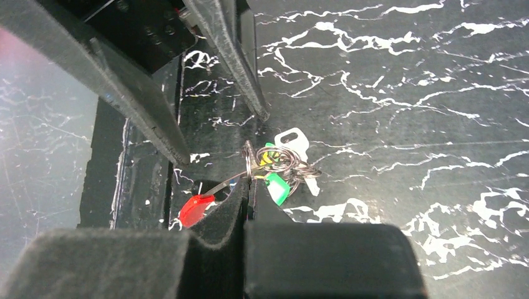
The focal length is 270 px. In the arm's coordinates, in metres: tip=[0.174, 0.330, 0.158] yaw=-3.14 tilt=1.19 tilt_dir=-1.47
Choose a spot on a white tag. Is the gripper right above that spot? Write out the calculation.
White tag: at (302, 142)
Where the gripper would land: (286, 209)
Gap right in the image: about 0.019 m
Gap up in the image: about 0.071 m
Image right, in the arm's axes = (cos(yaw), sin(yaw)) = (cos(-3.14), sin(-3.14)) = (-1.000, -0.002)
Image up, in the arm's axes = (-sin(yaw), cos(yaw)) = (0.002, -1.000)
Move = gap right * image right + gap up * image up = 0.019 * (-1.000, -0.002) + 0.071 * (0.002, -1.000) = (-0.019, -0.071) m
New position = tip + move = (0.174, 0.330) + (-0.019, -0.071) = (0.155, 0.259) m
Length of the move = sqrt((-0.019)^2 + (-0.071)^2) = 0.073 m
Lined up (within 0.02 m)? 0.073 >= 0.02, so no
